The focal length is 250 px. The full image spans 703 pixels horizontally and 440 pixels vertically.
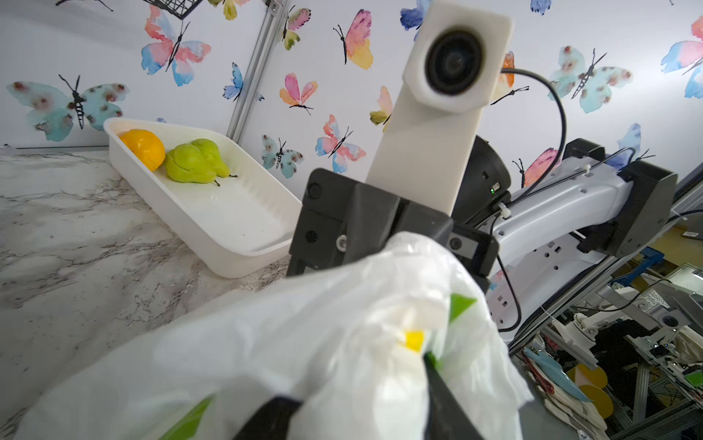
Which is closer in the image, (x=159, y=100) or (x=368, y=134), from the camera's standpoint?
(x=159, y=100)

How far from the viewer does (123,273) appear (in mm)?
315

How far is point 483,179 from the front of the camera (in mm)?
173

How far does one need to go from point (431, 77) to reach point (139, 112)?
0.664 meters

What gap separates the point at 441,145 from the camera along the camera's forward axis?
0.305 ft

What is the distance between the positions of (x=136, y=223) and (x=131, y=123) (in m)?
0.186

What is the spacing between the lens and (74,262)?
0.967ft

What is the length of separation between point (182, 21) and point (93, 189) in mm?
349

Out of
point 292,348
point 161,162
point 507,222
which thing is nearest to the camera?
point 292,348

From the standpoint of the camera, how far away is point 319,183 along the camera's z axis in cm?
10.4

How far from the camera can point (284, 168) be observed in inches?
30.94

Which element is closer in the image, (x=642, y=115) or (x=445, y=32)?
(x=445, y=32)

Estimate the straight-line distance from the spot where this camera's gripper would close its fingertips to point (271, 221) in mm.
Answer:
511

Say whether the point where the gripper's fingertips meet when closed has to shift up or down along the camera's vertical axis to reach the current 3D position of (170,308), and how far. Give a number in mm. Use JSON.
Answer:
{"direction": "down", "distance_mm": 50}

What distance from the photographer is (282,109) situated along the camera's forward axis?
73.4 centimetres

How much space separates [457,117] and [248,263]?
374 millimetres

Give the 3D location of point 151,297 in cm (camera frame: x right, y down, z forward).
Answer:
(-25.8, 8.7, 31.2)

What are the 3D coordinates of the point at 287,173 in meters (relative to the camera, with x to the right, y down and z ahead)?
(-0.214, -0.152, 0.787)

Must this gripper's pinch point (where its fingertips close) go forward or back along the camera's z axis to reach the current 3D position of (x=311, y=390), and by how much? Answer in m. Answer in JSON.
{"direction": "back", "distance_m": 0.049}

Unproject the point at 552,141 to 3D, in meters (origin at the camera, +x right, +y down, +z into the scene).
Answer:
(0.475, -0.186, 0.591)

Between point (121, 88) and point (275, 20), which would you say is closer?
point (121, 88)

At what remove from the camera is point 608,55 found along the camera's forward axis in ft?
1.721

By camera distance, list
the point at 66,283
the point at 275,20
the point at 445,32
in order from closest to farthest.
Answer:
the point at 445,32 < the point at 66,283 < the point at 275,20

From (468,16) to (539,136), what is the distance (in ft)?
2.223

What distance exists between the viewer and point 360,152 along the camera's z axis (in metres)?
0.711

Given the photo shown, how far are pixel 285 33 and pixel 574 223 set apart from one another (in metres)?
0.766

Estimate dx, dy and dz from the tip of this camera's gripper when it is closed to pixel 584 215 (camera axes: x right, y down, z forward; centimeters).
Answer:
(22.5, -5.9, 14.6)
